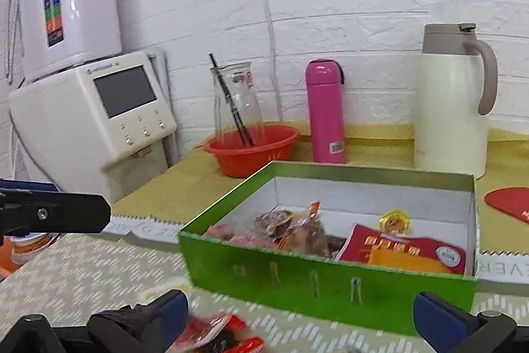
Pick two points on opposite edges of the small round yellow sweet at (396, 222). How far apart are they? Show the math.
Physical span ≈ 3.9 cm
Opposite edges: (378, 222), (410, 222)
Span in the image = 410 - 378 = 32 px
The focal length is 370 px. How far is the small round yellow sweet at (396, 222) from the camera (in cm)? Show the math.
Distance = focal length * physical span / span in the image = 370 * 3.9 / 32 = 45.1 cm
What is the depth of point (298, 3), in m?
0.646
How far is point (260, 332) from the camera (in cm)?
30.8
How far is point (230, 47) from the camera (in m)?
0.735
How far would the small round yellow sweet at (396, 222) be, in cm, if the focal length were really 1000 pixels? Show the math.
Distance = focal length * physical span / span in the image = 1000 * 3.9 / 32 = 121.9 cm
